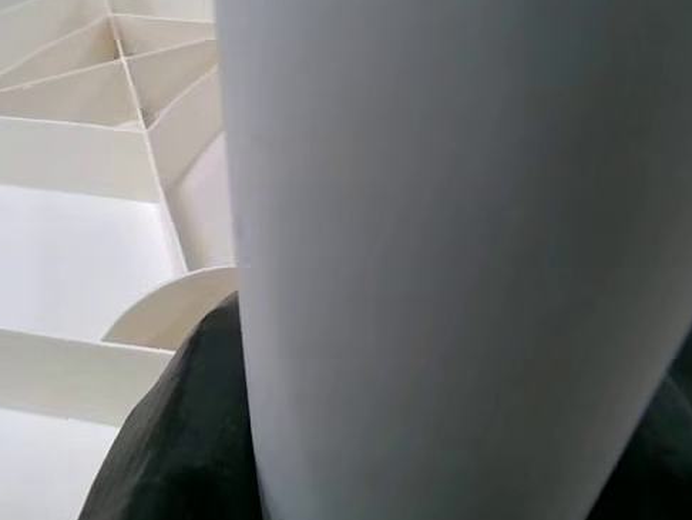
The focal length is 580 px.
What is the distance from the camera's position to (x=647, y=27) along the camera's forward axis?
4.2cm

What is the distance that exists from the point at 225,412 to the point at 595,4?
0.050m

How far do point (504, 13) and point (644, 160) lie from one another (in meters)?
0.017

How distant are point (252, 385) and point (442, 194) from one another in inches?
1.06

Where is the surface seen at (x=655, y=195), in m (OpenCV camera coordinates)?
(0.027, -0.006, 0.050)

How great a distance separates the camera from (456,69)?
4.5 centimetres

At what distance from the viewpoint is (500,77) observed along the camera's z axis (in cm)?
4.4

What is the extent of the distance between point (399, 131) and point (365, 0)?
0.42 inches

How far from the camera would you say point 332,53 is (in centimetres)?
4.7

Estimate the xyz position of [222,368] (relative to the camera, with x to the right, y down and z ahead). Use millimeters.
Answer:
(-14, 12, 64)

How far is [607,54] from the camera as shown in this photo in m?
0.043

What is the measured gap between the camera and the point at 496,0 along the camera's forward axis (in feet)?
0.137

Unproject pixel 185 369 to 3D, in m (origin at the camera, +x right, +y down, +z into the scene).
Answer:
(-0.018, 0.012, 0.065)

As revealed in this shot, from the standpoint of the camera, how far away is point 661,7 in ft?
0.135

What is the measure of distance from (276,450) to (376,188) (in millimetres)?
28

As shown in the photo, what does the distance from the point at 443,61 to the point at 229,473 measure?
43 mm

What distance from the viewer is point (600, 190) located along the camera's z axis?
1.92 inches

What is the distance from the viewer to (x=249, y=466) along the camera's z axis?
5.9 centimetres
